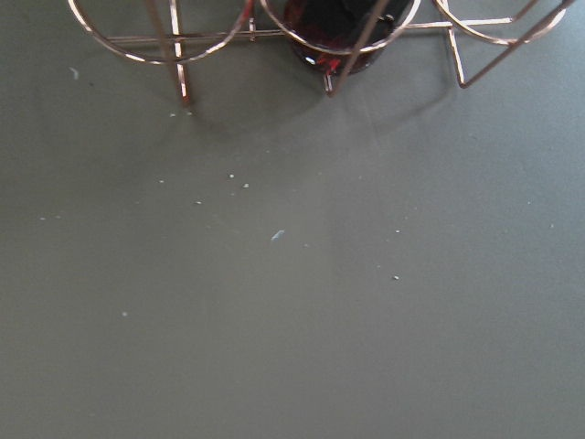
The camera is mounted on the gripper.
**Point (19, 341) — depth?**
around 9.3 inches

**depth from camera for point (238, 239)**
around 10.2 inches

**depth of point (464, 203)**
around 11.0 inches

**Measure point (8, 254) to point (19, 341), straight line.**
around 1.9 inches

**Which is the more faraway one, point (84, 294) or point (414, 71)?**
point (414, 71)

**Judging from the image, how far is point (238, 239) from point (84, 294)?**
around 3.7 inches

